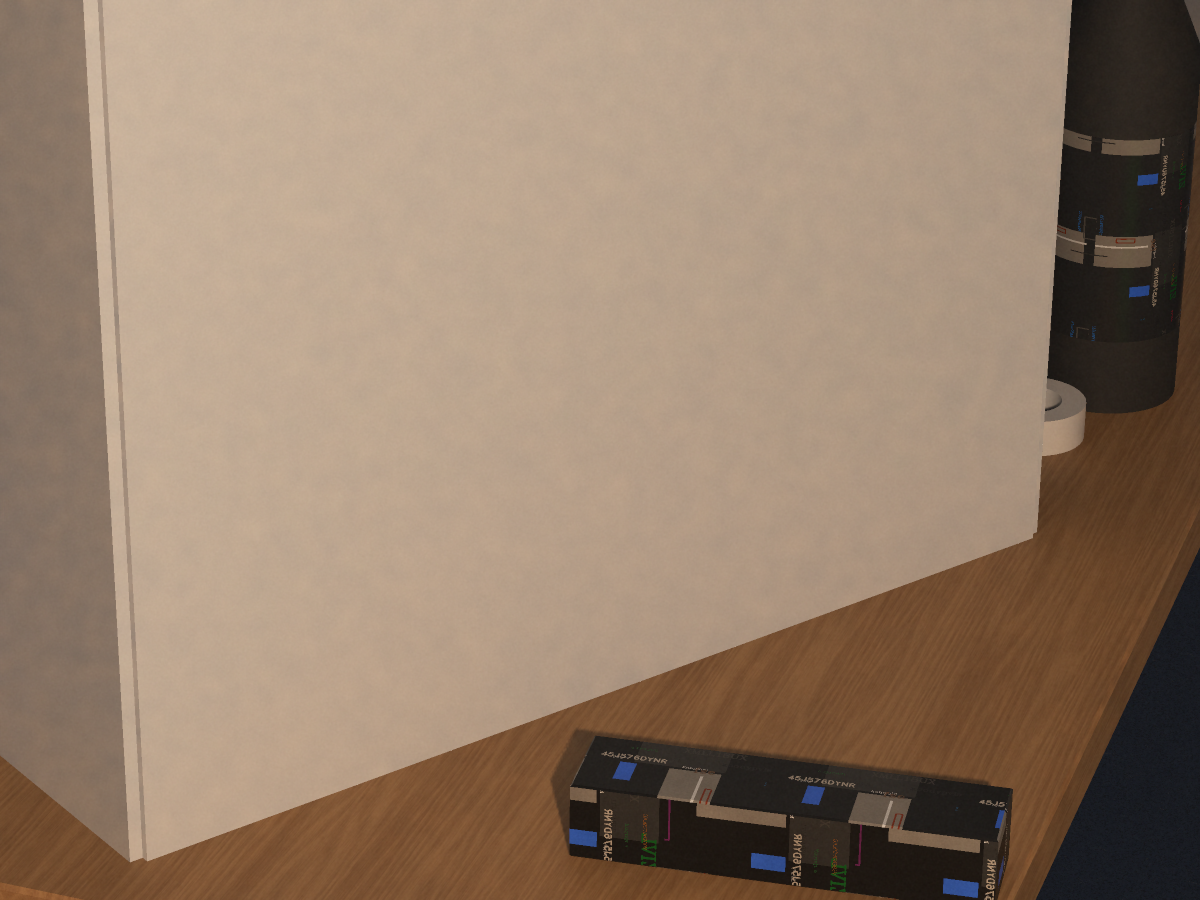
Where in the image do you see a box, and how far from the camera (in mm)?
[789,822], 1461 mm

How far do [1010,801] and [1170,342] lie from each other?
478mm

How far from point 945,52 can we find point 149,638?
0.44m

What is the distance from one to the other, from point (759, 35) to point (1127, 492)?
385mm

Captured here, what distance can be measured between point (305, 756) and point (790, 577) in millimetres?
263

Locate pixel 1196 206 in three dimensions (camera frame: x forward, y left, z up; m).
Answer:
(2.156, -0.352, 0.144)

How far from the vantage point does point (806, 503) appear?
165.3cm

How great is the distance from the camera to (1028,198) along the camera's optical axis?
1.67 metres

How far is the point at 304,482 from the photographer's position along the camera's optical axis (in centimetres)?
146.8

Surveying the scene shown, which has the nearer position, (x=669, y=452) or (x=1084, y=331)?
(x=669, y=452)

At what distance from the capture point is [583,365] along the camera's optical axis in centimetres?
153.9

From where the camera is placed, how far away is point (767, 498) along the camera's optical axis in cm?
163.6

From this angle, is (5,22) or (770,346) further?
(770,346)

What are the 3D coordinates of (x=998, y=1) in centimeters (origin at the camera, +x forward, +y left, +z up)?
(161.6, -17.6, 19.8)

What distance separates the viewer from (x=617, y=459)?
5.152 ft

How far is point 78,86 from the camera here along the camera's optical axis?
1.35 metres

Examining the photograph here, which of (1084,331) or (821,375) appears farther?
(1084,331)

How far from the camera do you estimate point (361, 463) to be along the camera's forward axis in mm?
1483
